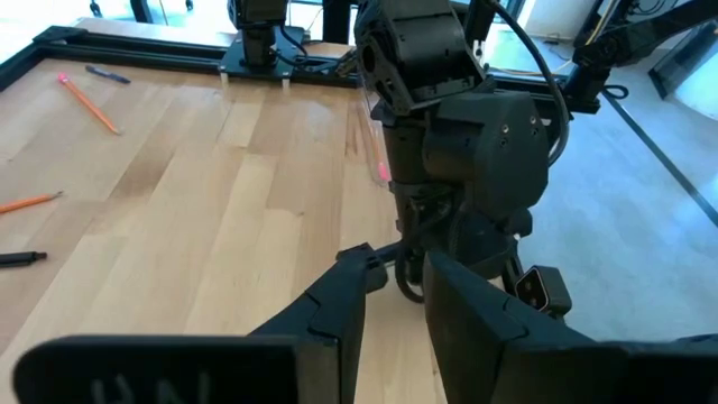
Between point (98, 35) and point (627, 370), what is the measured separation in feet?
2.898

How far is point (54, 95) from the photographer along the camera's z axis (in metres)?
0.555

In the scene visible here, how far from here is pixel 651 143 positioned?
7.729 feet

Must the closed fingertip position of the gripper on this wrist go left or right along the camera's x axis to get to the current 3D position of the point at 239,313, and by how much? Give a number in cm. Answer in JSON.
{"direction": "left", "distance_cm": 13.1}

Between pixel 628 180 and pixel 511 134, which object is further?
pixel 628 180

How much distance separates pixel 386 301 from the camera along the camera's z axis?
1.253ft

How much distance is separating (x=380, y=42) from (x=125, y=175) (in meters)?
0.386

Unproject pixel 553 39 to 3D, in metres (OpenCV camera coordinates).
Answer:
(1.818, -1.575, 3.425)

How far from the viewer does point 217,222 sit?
1.400ft

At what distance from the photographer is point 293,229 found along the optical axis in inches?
17.02

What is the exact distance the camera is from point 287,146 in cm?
53.5

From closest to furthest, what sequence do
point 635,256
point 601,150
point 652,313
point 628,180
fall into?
1. point 652,313
2. point 635,256
3. point 628,180
4. point 601,150

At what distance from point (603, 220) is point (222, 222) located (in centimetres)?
192.5

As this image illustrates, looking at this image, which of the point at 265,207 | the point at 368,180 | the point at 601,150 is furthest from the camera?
the point at 601,150

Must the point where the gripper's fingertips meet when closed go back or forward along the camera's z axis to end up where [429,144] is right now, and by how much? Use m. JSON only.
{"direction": "forward", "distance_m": 0.133}

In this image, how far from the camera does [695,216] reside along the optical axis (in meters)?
1.893

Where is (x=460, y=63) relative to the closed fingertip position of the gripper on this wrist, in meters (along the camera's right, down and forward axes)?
(0.065, -0.129, 0.169)

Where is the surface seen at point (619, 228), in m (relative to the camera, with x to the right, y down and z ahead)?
(1.262, 0.112, 1.764)

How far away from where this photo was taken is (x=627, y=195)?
194.8cm

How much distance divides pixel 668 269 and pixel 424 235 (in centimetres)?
189.1

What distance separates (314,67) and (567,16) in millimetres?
3600

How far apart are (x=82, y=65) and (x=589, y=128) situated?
8.811 feet

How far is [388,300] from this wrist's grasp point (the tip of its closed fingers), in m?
0.286

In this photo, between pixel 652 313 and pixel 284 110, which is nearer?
pixel 284 110

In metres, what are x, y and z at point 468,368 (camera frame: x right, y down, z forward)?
(0.021, 0.033, 0.073)

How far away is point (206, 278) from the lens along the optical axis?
37.6 centimetres
